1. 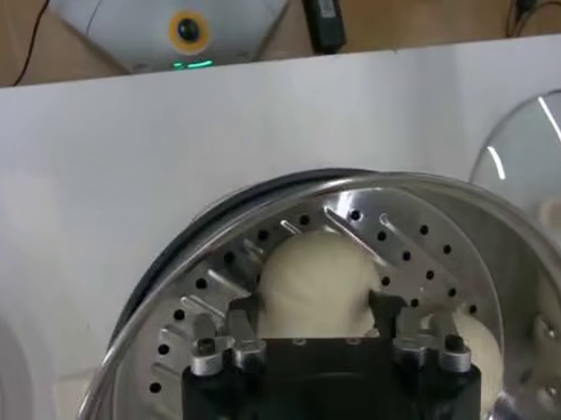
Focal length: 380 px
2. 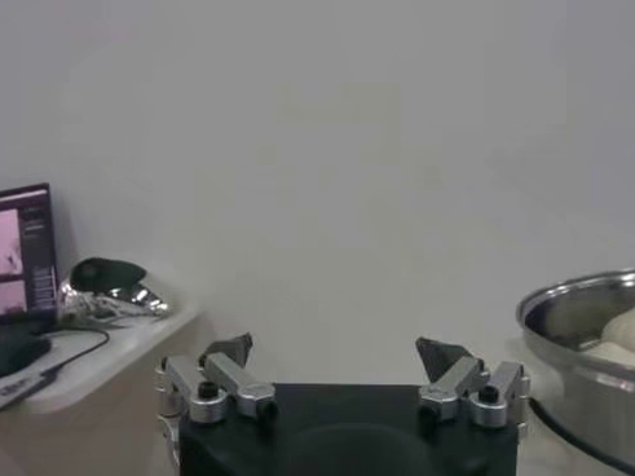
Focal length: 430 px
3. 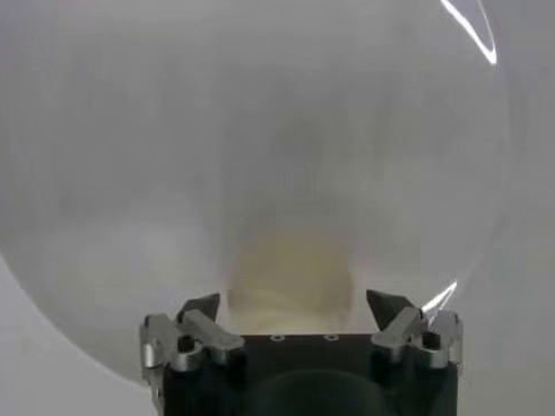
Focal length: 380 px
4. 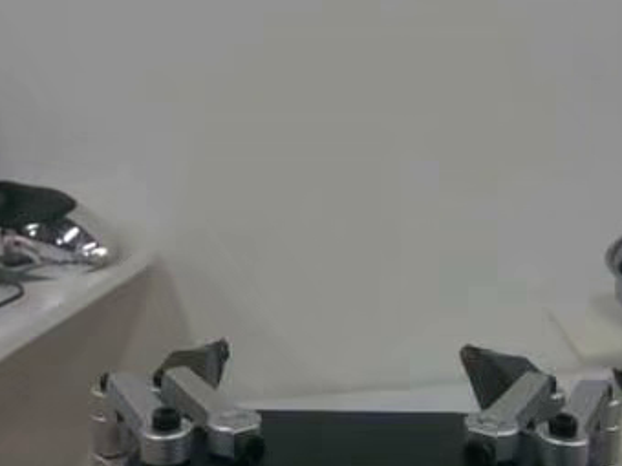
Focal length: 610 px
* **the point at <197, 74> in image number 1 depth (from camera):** 37.0 centimeters
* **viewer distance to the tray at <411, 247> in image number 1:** 25.8 centimeters
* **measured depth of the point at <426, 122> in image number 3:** 26.4 centimeters
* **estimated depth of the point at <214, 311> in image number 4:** 76.9 centimeters
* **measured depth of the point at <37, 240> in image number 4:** 69.8 centimeters
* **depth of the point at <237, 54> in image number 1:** 87.0 centimeters
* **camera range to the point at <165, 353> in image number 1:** 23.0 centimeters
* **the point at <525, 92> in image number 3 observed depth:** 29.2 centimeters
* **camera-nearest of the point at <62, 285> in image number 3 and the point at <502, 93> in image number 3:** the point at <62, 285> in image number 3
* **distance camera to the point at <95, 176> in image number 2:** 79.0 centimeters
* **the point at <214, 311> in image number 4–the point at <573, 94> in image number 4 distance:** 49.9 centimeters
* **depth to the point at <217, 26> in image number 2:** 74.4 centimeters
